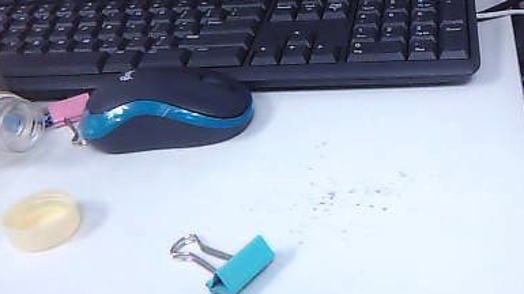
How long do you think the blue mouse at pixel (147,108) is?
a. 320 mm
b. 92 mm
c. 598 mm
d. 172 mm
b
